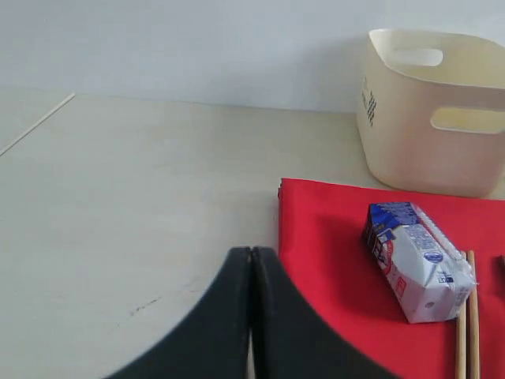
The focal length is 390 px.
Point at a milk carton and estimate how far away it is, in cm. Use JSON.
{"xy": [415, 264], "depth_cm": 31.2}
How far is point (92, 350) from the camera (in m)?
0.296
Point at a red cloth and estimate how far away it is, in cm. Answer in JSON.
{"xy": [331, 260], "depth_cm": 36.8}
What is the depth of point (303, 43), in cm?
61.9
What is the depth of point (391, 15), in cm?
58.7
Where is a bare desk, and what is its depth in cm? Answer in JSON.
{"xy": [119, 198], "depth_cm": 45.2}
